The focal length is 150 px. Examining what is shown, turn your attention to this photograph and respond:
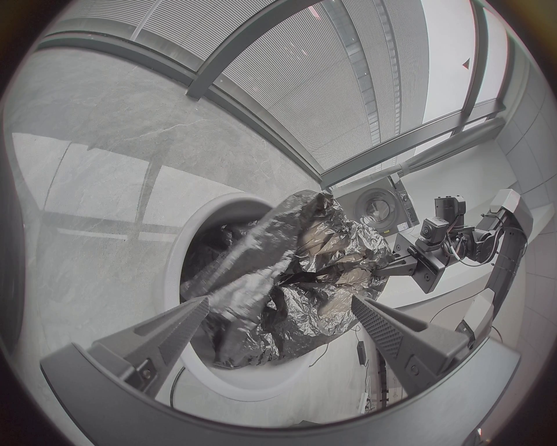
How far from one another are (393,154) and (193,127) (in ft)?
4.856

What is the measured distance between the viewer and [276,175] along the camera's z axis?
753 mm

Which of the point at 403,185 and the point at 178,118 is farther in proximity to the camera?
the point at 403,185

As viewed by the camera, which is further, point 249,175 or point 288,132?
point 288,132

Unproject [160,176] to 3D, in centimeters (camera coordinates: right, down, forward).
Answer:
(-28.1, -11.2, 29.3)

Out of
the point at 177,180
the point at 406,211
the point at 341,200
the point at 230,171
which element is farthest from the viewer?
the point at 341,200

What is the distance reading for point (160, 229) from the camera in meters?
0.267

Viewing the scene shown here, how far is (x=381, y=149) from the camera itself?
43.79 inches

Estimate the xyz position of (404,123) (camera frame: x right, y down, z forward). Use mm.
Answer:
(1073, -857, 902)

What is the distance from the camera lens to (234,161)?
0.528 m

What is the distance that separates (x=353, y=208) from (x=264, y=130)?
1.178 meters

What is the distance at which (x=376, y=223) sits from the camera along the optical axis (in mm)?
1354

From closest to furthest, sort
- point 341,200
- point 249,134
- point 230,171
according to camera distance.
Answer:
1. point 230,171
2. point 249,134
3. point 341,200

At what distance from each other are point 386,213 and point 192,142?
163.7 cm

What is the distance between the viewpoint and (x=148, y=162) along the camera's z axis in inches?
10.73

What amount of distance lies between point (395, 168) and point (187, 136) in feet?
6.024

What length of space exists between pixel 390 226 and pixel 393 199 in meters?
0.263

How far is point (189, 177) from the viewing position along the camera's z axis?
357 mm

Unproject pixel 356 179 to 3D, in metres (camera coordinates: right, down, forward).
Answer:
(0.874, -0.493, 1.551)

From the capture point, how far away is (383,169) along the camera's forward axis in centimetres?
139.1

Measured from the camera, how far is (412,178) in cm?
129.4

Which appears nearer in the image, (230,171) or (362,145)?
(230,171)

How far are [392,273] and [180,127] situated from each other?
62.8 centimetres
